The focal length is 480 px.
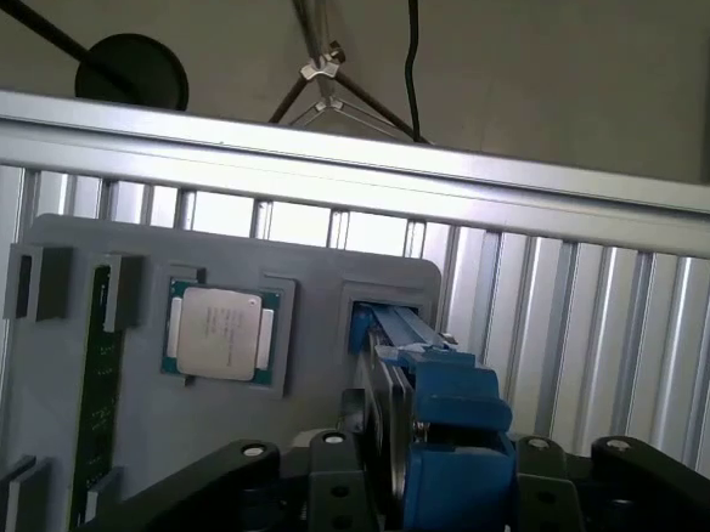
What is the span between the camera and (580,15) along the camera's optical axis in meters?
1.100

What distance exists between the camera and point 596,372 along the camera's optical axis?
251 millimetres

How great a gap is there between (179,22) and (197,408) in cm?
111.2

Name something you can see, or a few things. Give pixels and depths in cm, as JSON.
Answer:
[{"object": "small white-topped chip", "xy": [220, 334], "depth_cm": 22.9}, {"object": "memory stick", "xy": [99, 385], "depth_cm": 22.7}, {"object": "blue bracket", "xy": [452, 409], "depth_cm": 9.8}]

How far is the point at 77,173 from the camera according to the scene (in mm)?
250

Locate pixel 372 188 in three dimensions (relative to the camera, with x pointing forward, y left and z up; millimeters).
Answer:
(249, -9, 40)

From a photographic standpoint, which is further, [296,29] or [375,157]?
[296,29]

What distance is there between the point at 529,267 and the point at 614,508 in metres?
0.164

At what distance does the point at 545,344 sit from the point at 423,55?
100.0cm

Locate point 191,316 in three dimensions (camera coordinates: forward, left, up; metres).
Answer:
(0.229, 0.077, -0.024)

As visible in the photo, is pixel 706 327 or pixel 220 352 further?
pixel 706 327

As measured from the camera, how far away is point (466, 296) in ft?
0.819

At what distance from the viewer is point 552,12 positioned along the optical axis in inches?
43.32

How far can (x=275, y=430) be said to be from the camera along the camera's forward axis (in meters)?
0.243

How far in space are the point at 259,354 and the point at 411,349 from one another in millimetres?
116

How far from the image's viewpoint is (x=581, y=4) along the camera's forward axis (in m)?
1.100

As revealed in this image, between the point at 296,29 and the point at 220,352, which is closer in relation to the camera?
the point at 220,352

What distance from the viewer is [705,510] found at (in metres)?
0.082
